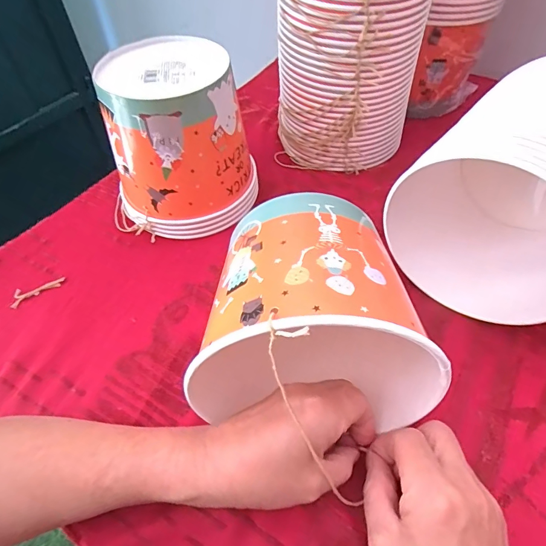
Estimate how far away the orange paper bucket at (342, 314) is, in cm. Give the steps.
Edge pixels: (184, 373), (451, 373)
Physical size ~ 19.3 cm
Size in pixels = 451 - 184 = 267 px
Focal length ~ 390 px
Depth = focal length * physical size / size in pixels = 390 * 19.3 / 267 = 28.2 cm
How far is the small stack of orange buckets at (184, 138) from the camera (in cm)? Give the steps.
Edge pixels: (160, 37), (193, 239)
Physical size ~ 22.5 cm
Size in pixels = sqrt((193 - 160)**2 + (239 - 37)**2) = 205 px
Depth = focal length * physical size / size in pixels = 390 * 22.5 / 205 = 42.8 cm
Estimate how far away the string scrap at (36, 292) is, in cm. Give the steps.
Edge pixels: (9, 305), (66, 278)
Physical size ~ 6.6 cm
Size in pixels = sqrt((66 - 9)**2 + (305 - 278)**2) = 63 px
Depth = focal length * physical size / size in pixels = 390 * 6.6 / 63 = 40.9 cm
